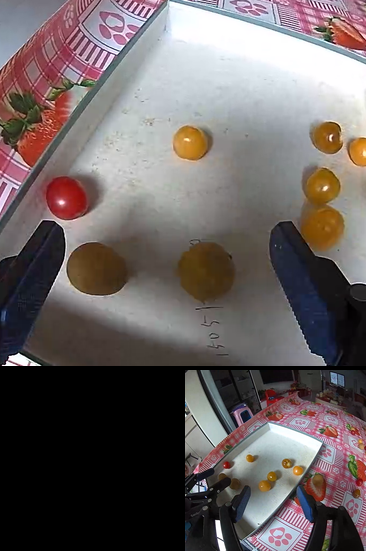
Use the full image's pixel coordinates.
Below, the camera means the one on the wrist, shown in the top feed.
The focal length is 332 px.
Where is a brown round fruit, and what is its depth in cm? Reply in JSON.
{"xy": [97, 268], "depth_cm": 13.3}
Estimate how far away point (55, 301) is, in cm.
14.0
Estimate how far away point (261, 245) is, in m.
0.17
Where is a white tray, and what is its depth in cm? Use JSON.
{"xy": [271, 72], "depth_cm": 28.2}
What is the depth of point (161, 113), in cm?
23.1
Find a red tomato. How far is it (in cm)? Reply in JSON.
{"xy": [67, 198], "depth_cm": 16.0}
